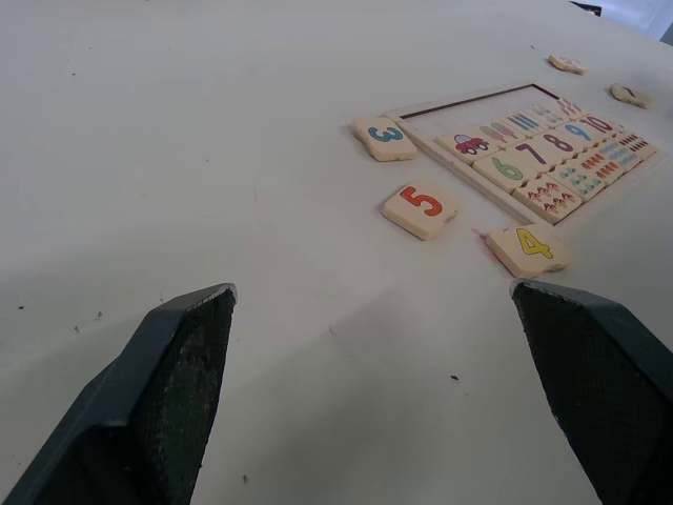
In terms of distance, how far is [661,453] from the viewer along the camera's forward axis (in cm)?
5.8

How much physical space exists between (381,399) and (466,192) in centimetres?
13.1

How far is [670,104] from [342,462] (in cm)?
49.2

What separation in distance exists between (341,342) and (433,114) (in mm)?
190

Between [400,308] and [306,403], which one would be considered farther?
[400,308]

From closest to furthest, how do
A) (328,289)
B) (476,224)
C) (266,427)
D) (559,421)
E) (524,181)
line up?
(559,421)
(266,427)
(328,289)
(476,224)
(524,181)

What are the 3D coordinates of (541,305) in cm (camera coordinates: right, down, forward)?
(4.5, 1.2, 9.0)

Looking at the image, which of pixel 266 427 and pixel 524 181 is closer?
pixel 266 427

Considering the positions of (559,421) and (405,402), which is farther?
(405,402)

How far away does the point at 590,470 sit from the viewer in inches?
2.83

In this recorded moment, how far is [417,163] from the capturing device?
22.7 centimetres

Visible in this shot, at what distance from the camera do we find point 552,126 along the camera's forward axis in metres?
0.294

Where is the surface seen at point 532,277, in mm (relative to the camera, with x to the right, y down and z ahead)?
(86, 11, 181)

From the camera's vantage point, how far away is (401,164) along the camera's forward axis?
22.2 cm

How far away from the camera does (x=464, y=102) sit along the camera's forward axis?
296mm

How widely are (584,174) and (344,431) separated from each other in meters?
0.227

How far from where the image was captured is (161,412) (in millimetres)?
60

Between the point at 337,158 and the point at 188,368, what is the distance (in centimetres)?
15.8

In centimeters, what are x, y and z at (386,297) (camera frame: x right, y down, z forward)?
(1.9, 1.7, 15.4)

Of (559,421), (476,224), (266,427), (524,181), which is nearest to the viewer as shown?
(559,421)

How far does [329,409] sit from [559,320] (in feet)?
0.223

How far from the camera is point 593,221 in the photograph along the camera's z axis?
0.732 ft

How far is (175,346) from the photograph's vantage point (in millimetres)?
65
